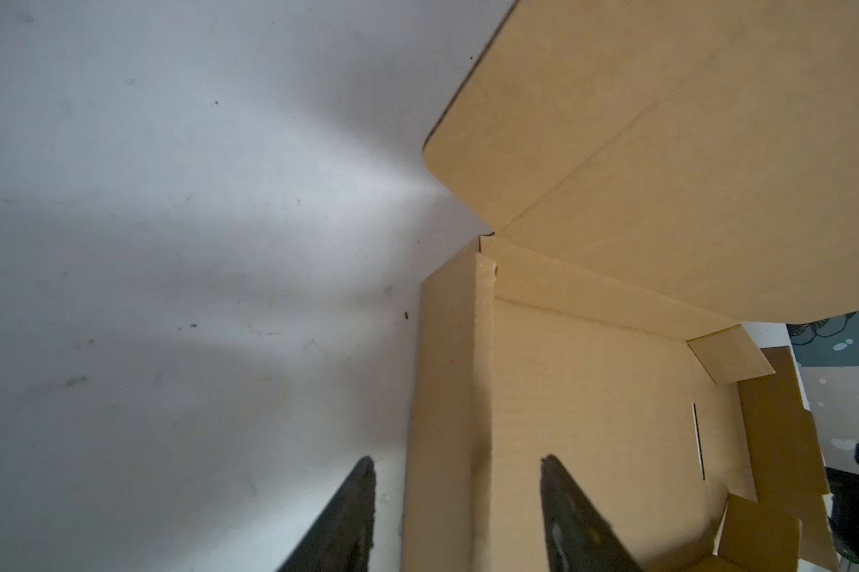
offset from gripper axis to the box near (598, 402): 0.096 m to the right, 0.075 m down.
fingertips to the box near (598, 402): 0.157 m.
